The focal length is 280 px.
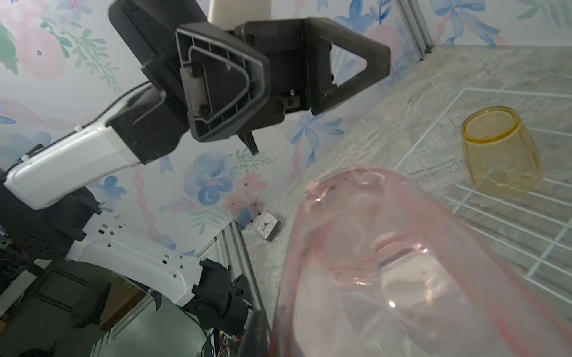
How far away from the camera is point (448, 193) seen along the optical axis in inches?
18.63

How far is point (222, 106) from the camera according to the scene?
164 mm

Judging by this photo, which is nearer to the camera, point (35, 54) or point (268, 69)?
point (268, 69)

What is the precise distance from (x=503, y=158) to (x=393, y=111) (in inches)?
13.83

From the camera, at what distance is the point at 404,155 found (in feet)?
1.892

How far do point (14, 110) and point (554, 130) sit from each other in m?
0.966

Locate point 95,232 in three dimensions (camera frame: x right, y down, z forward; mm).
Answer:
(-283, 74, 410)

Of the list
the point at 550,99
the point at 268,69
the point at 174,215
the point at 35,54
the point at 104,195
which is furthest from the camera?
the point at 174,215

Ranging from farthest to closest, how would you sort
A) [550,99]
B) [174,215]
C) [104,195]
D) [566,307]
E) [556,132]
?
[174,215] > [104,195] > [550,99] > [556,132] > [566,307]

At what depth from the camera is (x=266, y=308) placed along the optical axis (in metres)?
0.560

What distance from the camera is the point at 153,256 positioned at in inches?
17.82

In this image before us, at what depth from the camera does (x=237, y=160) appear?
76.8cm

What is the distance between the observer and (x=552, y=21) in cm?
52.8

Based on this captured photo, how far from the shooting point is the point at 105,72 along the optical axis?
1.907ft

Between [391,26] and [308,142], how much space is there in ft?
1.231

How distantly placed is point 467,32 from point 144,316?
1.098 meters

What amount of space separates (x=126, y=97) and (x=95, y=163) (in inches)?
3.03

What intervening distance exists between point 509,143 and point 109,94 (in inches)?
28.21

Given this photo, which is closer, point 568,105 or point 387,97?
point 568,105

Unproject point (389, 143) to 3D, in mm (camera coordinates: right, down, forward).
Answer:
(223, -72, 627)

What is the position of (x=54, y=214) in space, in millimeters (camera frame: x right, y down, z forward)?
(-309, 44, 364)

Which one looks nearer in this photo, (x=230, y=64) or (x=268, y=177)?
(x=230, y=64)

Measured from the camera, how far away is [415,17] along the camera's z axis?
0.760 meters
